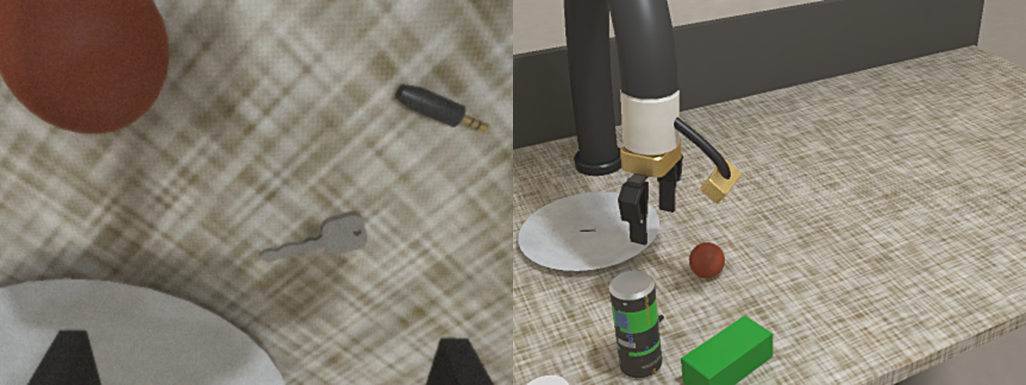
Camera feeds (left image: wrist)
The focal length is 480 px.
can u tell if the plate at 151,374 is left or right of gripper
left
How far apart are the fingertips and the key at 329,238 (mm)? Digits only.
119
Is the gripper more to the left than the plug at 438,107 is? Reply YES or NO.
YES
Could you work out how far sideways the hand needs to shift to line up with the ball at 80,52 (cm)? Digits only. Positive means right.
-5.0
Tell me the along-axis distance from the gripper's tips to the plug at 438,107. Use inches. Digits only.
4.1
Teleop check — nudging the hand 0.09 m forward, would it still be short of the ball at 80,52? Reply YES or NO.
NO
